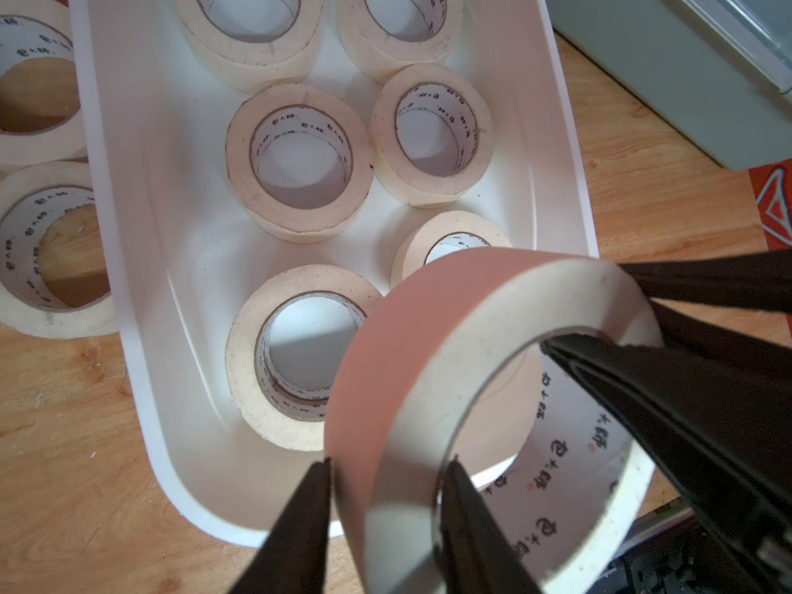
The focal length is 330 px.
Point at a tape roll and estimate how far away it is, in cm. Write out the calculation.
Pixel: (13, 215)
Edge pixels: (18, 172), (47, 337)
Apparent size = sqrt((47 - 18)^2 + (337 - 172)^2) = 168 px
Physical size ≈ 10.5 cm
Depth = focal length * physical size / apparent size = 330 * 10.5 / 168 = 20.6 cm
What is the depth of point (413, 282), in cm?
10.1
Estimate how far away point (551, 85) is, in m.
0.285
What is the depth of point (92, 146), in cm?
18.3
